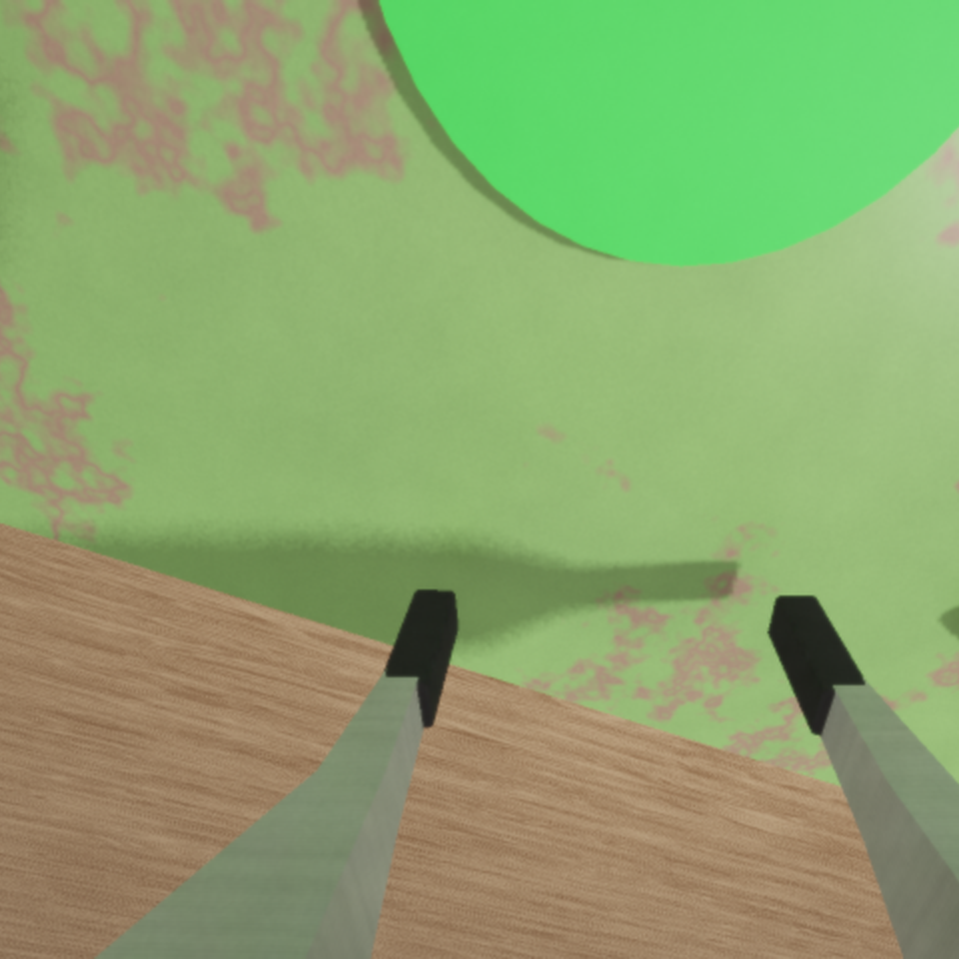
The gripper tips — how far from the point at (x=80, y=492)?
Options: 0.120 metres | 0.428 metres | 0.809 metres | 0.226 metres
0.120 metres

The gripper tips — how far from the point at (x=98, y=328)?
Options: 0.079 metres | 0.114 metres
0.114 metres

